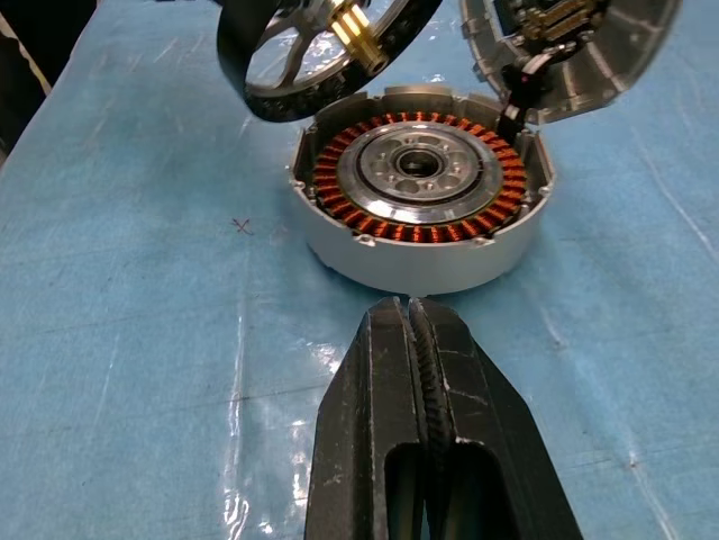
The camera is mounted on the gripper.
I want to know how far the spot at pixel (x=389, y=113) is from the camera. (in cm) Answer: 18.9cm.
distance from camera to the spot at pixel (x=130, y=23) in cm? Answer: 33.6cm.
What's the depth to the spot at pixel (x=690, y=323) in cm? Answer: 14.9cm.
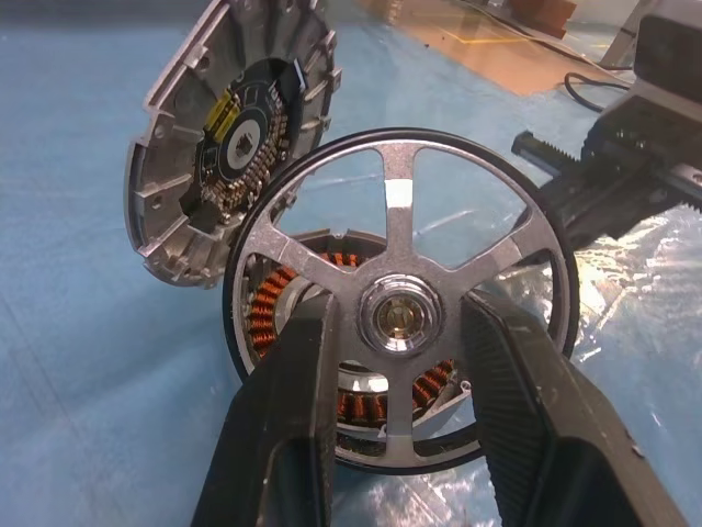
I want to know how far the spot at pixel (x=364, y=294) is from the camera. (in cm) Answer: 9.5cm.
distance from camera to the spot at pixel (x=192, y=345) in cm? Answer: 16.9cm.
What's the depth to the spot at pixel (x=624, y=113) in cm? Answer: 19.7cm.
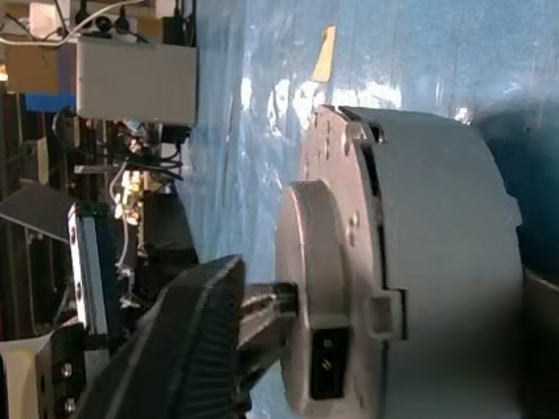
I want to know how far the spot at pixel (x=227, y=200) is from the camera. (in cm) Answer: 50.6cm.
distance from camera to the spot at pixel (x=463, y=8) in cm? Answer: 13.6cm.
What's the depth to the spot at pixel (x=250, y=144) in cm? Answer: 41.5cm.
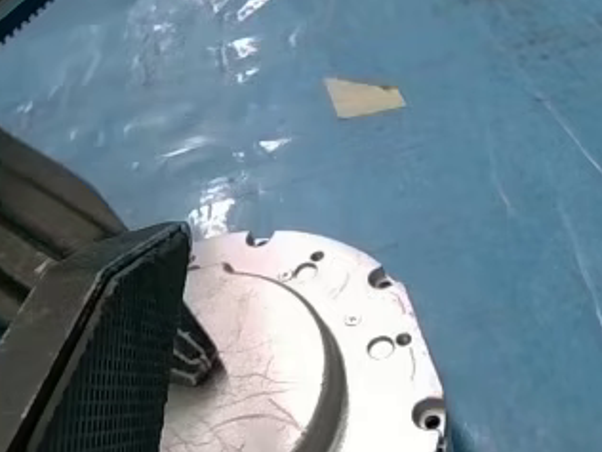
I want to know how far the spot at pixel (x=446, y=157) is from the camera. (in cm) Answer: 24.3cm.
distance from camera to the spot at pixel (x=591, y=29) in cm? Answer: 28.2cm.
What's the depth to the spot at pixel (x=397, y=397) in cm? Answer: 14.5cm.
